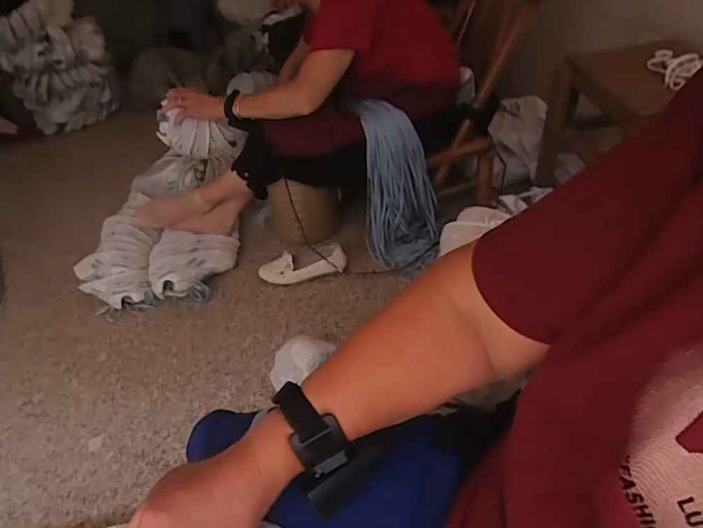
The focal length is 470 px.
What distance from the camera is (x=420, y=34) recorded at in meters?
1.292

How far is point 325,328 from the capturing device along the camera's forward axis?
3.653 feet

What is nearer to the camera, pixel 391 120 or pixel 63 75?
pixel 391 120

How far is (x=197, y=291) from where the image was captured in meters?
1.243

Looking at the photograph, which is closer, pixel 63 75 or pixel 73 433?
pixel 73 433

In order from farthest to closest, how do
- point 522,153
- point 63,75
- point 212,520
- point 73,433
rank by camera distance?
point 63,75 → point 522,153 → point 73,433 → point 212,520

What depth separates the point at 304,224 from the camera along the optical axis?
132.0 centimetres

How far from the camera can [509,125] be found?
4.924ft

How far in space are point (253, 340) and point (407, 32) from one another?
0.882 m

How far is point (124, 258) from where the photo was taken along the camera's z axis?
122.0 centimetres

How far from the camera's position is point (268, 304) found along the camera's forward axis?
1198 millimetres

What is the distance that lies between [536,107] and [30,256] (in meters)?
1.692

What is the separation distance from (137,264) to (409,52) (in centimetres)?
90.8

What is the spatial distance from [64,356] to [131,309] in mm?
196

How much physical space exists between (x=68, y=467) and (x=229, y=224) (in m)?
0.714

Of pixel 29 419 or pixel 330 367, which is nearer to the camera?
pixel 330 367

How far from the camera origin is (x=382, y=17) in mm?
1134

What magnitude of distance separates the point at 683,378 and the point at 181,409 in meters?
0.959

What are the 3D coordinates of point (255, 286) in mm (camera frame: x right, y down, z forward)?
(-265, 62, 1259)

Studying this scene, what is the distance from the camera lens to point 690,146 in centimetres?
21.7

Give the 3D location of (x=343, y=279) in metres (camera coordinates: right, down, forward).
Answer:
(-0.026, 0.042, 1.240)

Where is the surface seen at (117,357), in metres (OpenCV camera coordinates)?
(-0.581, 0.232, 1.110)

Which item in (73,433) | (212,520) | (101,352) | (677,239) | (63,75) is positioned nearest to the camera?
(677,239)
